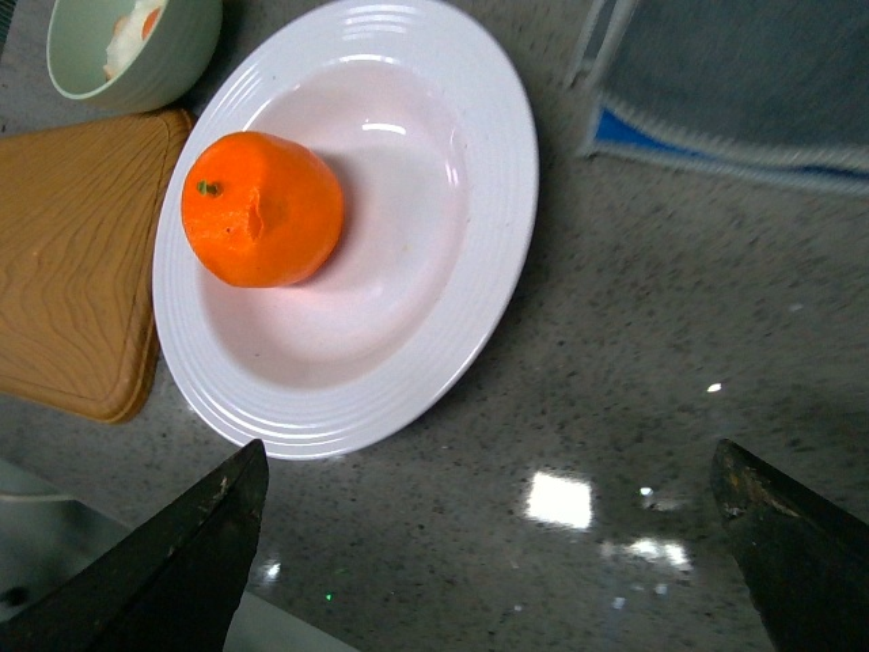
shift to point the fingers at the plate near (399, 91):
left: 2.6 cm, then up: 4.0 cm
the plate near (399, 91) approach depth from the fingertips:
20.9 cm
